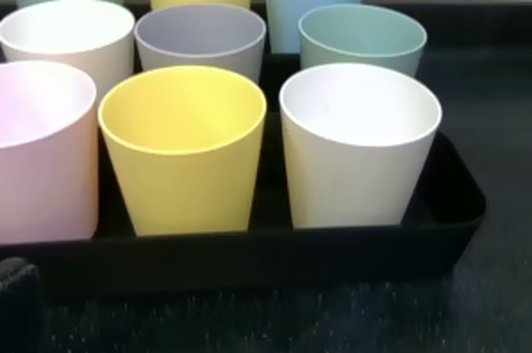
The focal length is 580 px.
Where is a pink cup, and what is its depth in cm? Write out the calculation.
Position in the image: (4, 120)
Edges: (3, 65), (8, 243)
Size in pixels = sqrt((8 - 3)^2 + (243 - 65)^2) = 178 px
Actual size: about 8.6 cm
Distance from the camera = focal length * actual size / size in pixels = 580 * 8.6 / 178 = 28.0 cm
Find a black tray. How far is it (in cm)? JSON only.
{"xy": [118, 262], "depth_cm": 25.9}
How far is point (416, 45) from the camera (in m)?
0.343
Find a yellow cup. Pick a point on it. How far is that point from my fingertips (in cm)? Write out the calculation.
Where the fingertips would meet: at (288, 343), depth: about 9.6 cm
Yellow cup: at (182, 111), depth: about 29.6 cm
Forward = object depth - fingertip depth = 29.6 - 9.6 = 20.0 cm
Right of the fingertips: about -5.3 cm
Down from the fingertips: about -4.5 cm
Total distance = sqrt(forward^2 + right^2 + down^2) = sqrt(20.0^2 + (-5.3)^2 + (-4.5)^2) = 21.2 cm
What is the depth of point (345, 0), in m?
0.388
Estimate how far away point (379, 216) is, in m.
0.275
